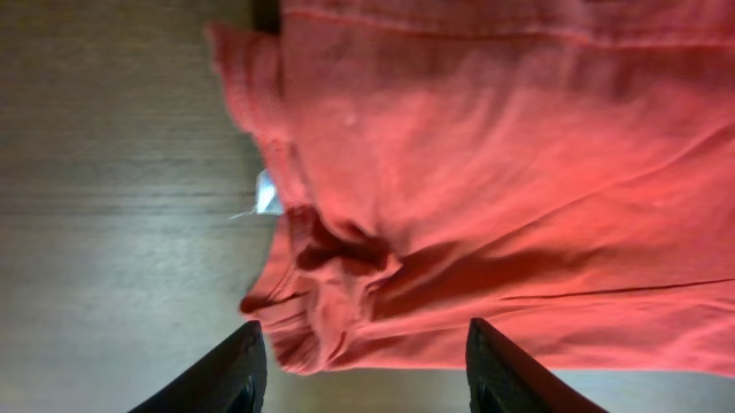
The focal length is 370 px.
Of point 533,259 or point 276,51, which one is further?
point 533,259

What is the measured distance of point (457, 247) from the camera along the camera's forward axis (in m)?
0.191

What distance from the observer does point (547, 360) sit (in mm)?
248

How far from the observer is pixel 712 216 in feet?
0.593

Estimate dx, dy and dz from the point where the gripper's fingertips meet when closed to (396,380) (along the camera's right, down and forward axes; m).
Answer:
(0.022, 0.097, 0.185)

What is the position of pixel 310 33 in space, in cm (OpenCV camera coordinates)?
(-2.1, -6.2, 13.3)

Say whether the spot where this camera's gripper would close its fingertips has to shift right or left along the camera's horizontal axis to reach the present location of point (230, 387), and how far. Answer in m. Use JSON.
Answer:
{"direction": "left", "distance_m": 0.026}

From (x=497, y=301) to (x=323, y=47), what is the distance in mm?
153

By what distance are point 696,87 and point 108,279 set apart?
1.045 feet

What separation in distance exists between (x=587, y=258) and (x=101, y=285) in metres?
0.288

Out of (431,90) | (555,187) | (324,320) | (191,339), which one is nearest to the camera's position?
(431,90)

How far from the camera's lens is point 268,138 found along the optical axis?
5.95 inches

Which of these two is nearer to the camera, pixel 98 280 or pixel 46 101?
pixel 46 101

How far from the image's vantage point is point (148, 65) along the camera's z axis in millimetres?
160

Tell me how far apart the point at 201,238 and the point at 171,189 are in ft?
0.107

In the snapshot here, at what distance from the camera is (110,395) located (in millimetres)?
307

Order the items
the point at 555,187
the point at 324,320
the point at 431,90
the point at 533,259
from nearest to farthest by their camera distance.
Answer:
the point at 431,90, the point at 555,187, the point at 533,259, the point at 324,320

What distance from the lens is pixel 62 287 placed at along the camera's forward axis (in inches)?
9.39

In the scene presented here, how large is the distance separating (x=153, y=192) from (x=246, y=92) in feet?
0.311

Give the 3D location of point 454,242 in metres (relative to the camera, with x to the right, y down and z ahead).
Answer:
(0.043, 0.018, 0.188)

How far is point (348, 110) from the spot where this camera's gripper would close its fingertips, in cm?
8.2

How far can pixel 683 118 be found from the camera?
14.8 centimetres

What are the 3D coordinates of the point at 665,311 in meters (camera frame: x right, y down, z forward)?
(0.181, 0.064, 0.225)

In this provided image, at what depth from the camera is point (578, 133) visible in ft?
0.484

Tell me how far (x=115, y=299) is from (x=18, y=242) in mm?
62

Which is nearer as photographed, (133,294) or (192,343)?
(133,294)

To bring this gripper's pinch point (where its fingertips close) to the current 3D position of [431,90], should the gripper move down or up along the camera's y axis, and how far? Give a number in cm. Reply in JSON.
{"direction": "up", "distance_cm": 7.6}
